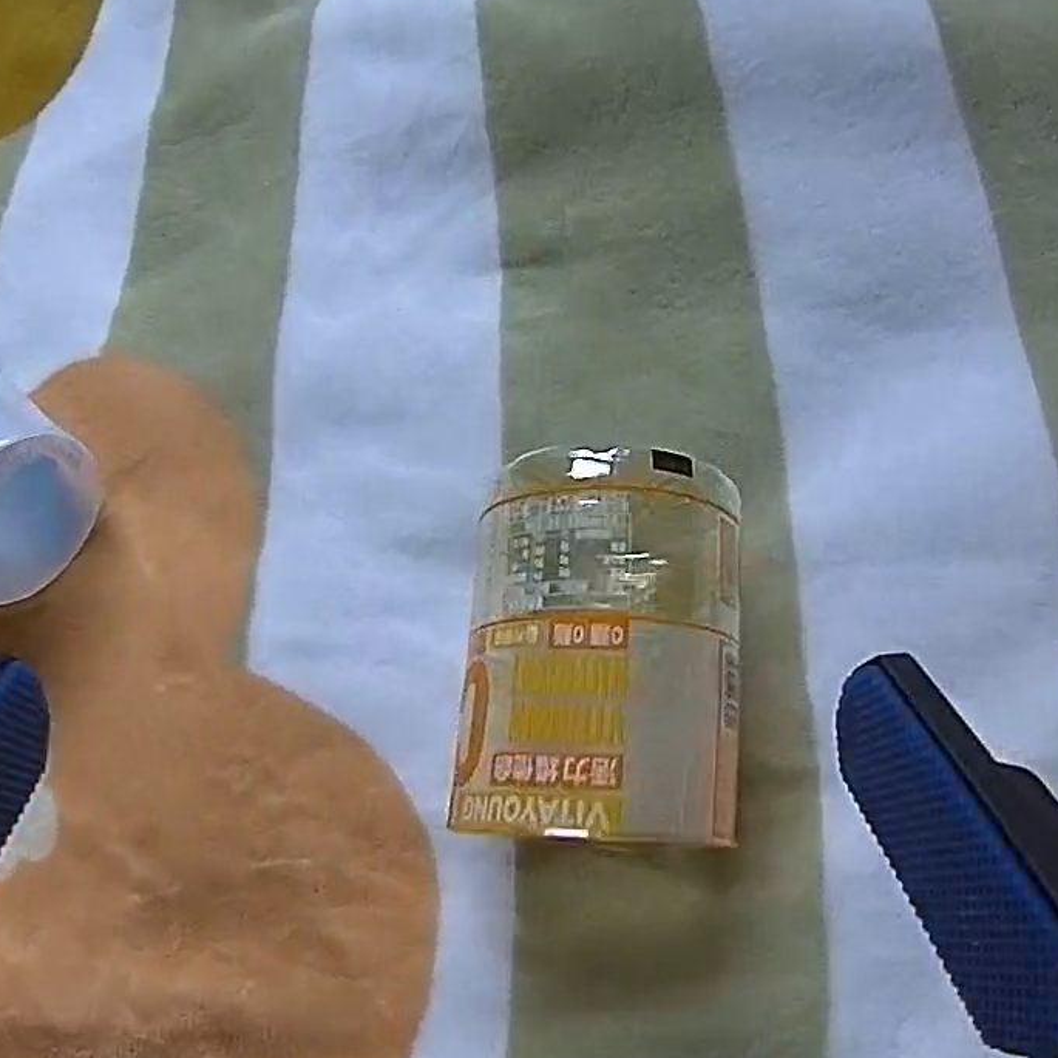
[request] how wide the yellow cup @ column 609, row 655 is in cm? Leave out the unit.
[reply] 5.5
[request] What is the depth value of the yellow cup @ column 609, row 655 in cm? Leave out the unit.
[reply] 17.4
